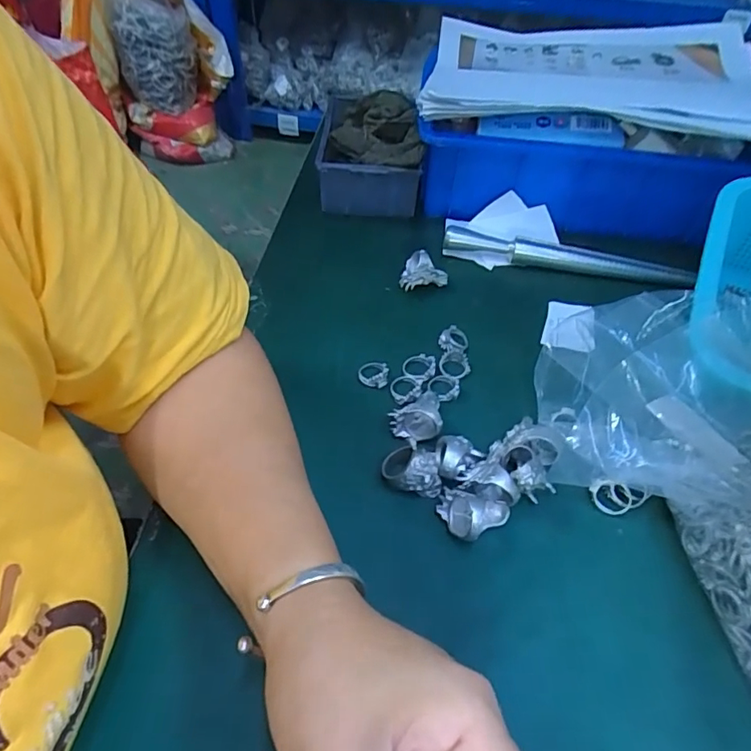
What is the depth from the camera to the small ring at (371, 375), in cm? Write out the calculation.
Edge pixels: (357, 375), (389, 375)
Actual span parallel to the image plane ≈ 2.2 cm
Apparent span = 389 - 357 = 32 px
Focal length ≈ 510 px
Depth = focal length × actual span / apparent span = 510 × 2.2 / 32 = 35.1 cm
